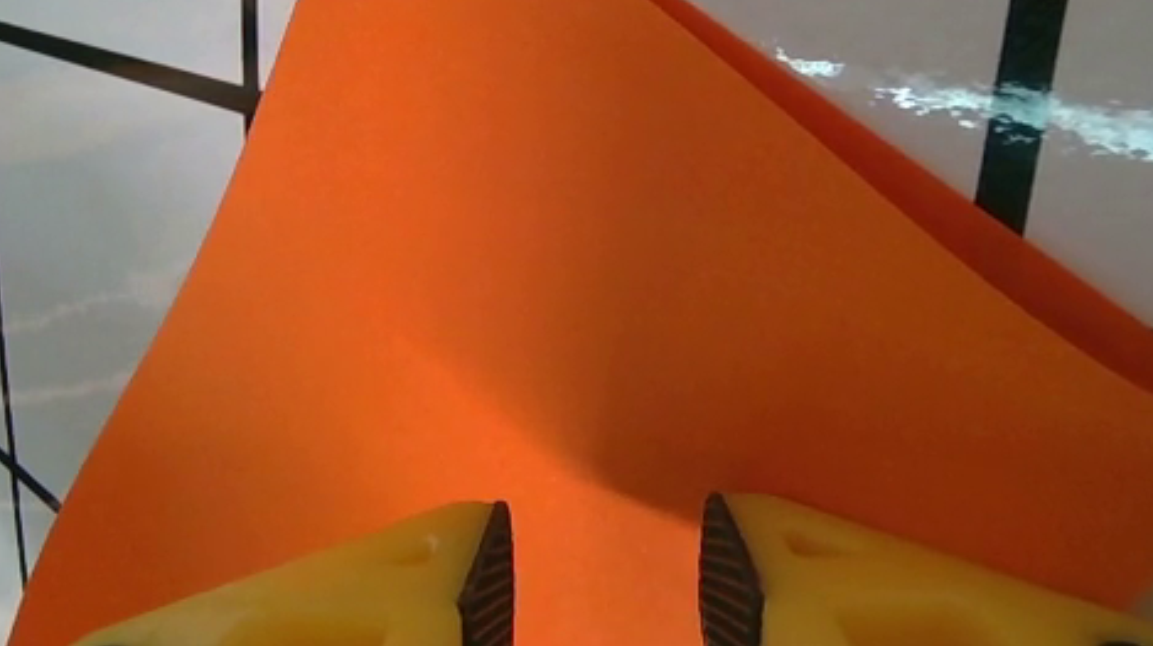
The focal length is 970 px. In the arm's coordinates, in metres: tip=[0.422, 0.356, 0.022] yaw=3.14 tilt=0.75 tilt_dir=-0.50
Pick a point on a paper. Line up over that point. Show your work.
Paper: at (613, 251)
Spot straight below the gripper: (655, 519)
Error right in the picture ~ -0.004 m
Error up in the picture ~ 0.028 m
Picture right, in the arm's axes = (cos(yaw), sin(yaw)) = (cos(3.14), sin(3.14)) = (-1.000, 0.002)
Picture up, in the arm's axes = (-sin(yaw), cos(yaw)) = (-0.002, -1.000)
Move = error right * picture right + error up * picture up = -0.004 * (-1.000, 0.002) + 0.028 * (-0.002, -1.000) = (0.004, -0.028) m
Target = tip + move = (0.422, 0.356) + (0.004, -0.028) = (0.426, 0.328) m
Length of the move = sqrt(0.004**2 + (-0.028)**2) = 0.028 m
Lined up already (within 0.02 m)? 0.028 >= 0.02, so no
